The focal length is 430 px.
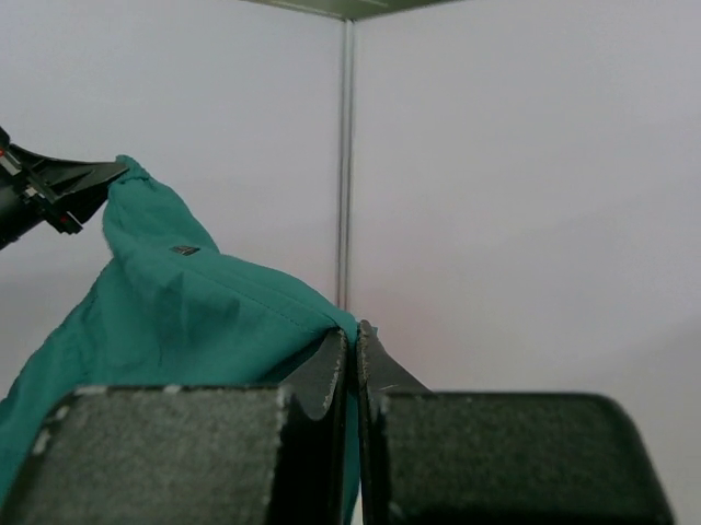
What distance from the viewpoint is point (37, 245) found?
0.758 meters

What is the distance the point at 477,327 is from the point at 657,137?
0.474m

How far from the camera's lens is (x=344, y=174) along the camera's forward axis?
1.086 metres

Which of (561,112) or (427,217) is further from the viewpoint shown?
(427,217)

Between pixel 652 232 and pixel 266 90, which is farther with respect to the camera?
pixel 266 90

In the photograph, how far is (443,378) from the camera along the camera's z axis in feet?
3.352

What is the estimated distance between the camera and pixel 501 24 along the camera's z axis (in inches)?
27.59

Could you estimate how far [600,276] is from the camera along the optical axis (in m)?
0.687

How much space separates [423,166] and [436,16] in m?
0.278

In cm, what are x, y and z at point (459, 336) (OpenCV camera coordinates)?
(23.0, 15.7, 95.0)

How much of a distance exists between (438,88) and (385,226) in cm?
34.1

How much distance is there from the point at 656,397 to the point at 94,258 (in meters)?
1.011

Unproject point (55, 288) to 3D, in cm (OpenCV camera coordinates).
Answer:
(-55.9, 4.2, 78.9)

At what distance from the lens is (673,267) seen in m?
0.608

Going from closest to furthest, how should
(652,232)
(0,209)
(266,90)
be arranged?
1. (0,209)
2. (652,232)
3. (266,90)

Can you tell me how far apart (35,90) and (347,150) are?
62.2 centimetres

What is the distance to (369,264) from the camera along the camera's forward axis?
3.665 feet

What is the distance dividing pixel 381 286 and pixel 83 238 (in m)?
0.660

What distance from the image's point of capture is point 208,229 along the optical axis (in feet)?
3.058

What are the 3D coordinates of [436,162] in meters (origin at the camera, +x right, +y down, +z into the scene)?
(0.165, -0.210, 0.872)

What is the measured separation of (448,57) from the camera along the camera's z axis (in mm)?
791

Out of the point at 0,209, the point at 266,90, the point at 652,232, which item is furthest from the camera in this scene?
the point at 266,90

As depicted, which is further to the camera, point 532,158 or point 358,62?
point 358,62
